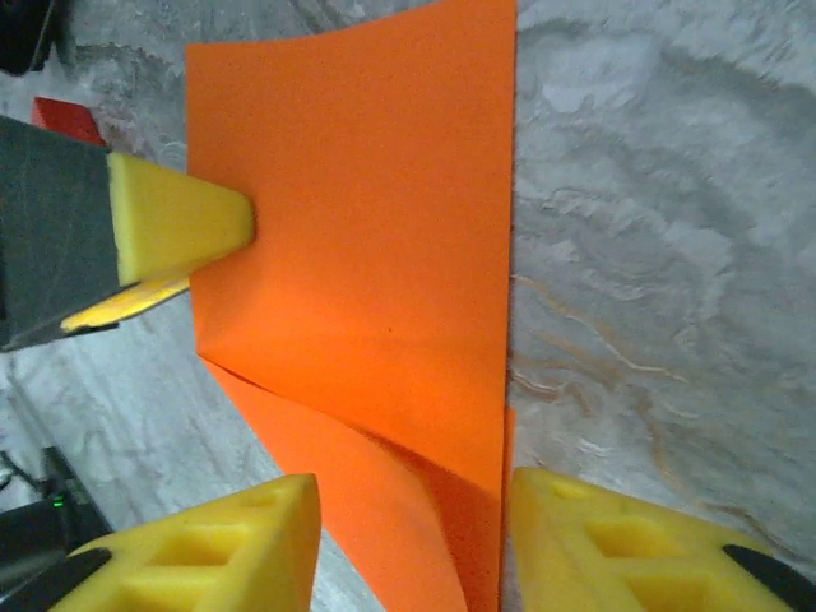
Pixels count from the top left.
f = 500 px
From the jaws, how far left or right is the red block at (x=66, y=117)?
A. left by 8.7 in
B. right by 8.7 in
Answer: A.
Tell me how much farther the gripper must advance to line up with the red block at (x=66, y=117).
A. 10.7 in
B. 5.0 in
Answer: A.
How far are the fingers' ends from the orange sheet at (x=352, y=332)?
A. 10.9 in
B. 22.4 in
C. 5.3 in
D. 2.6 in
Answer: D.
